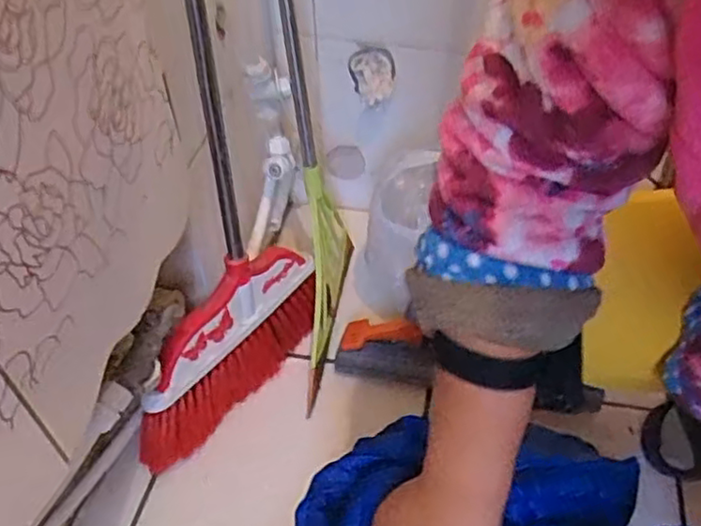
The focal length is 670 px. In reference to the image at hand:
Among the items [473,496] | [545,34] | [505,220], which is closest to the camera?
[545,34]

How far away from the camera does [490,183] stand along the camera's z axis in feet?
1.18

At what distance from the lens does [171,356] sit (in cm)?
75.7

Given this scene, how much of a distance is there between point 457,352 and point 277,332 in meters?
0.52

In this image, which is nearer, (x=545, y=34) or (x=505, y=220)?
(x=545, y=34)

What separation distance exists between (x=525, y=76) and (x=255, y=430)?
645 millimetres

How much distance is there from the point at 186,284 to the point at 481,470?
53.5 centimetres

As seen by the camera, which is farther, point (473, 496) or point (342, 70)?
point (342, 70)

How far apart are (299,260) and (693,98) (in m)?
0.68

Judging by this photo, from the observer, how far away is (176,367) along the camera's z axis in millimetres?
791

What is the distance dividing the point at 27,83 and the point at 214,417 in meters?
0.54

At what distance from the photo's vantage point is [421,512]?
0.44 meters

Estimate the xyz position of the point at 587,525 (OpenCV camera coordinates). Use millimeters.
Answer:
(170, 188, 474)

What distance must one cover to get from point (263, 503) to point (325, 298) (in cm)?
28.5

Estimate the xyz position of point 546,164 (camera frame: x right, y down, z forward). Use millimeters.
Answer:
(100, -50, 338)

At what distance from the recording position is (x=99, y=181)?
48.7 centimetres

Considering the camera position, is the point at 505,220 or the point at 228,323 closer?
the point at 505,220

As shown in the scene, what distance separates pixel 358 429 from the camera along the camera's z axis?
2.794ft

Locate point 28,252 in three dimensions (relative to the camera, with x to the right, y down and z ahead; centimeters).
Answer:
(-19.7, -0.7, 42.2)

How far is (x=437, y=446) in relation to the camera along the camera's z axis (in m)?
0.44

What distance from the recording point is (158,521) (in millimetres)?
778

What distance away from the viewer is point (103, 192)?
0.49m

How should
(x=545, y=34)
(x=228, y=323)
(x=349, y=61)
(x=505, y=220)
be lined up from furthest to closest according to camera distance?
(x=349, y=61)
(x=228, y=323)
(x=505, y=220)
(x=545, y=34)
